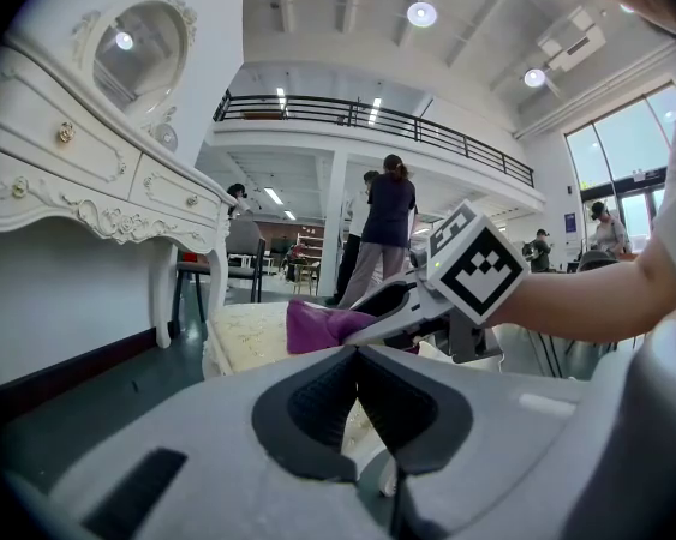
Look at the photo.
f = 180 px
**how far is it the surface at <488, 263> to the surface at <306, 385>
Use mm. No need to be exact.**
138

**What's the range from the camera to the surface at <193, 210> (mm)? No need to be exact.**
489

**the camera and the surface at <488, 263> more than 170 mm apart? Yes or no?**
no

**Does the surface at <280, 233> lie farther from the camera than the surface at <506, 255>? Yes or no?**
yes

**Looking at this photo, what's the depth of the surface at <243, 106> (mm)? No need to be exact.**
2740

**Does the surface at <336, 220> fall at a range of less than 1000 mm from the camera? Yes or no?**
no

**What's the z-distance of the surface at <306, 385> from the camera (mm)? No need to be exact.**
70

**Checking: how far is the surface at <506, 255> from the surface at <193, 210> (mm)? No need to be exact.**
725

